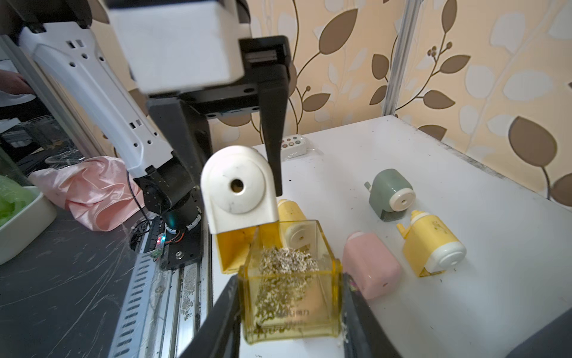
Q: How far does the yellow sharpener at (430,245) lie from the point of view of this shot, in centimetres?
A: 29.1 centimetres.
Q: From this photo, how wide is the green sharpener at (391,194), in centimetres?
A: 8.7 centimetres.
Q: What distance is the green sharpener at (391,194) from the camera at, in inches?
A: 14.5 inches.
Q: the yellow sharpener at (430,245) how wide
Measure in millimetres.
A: 84 millimetres.
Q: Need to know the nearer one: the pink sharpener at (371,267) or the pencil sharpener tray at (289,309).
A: The pencil sharpener tray.
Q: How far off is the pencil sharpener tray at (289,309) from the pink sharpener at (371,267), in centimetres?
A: 21.9 centimetres.
